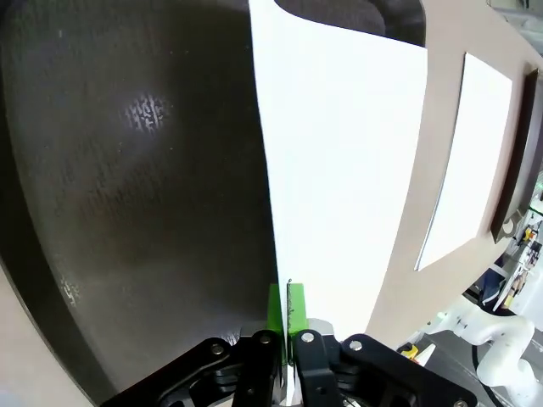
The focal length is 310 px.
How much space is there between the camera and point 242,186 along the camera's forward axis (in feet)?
0.62

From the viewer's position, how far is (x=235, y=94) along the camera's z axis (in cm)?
16.3

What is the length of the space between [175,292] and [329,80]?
162 mm

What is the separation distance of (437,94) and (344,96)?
0.18 m

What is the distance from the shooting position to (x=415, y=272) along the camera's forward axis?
0.40 metres

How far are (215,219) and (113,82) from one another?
10.2cm

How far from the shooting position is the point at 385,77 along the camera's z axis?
0.16 metres

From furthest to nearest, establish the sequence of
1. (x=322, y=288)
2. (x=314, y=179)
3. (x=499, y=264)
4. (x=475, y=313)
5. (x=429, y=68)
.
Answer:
(x=499, y=264) > (x=475, y=313) > (x=429, y=68) > (x=322, y=288) > (x=314, y=179)

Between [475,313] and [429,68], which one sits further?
[475,313]

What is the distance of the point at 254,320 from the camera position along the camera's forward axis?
24.8 cm

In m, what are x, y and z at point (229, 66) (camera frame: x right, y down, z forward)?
(-0.022, -0.076, 0.154)

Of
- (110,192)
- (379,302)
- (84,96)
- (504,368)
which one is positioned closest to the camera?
(84,96)

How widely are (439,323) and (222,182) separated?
956 mm

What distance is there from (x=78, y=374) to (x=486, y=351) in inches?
41.63

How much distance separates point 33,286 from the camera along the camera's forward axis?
0.14m

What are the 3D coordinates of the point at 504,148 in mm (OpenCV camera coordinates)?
(422, -104, 431)

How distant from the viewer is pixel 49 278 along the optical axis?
14.5 centimetres

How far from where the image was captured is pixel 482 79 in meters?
0.30

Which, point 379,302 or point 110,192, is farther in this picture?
point 379,302

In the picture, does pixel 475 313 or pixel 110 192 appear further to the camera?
pixel 475 313

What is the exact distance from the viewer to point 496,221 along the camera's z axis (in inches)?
20.84

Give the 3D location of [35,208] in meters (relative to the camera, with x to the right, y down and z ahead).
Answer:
(-0.124, 0.001, 0.129)

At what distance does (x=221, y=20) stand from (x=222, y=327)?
0.22 m
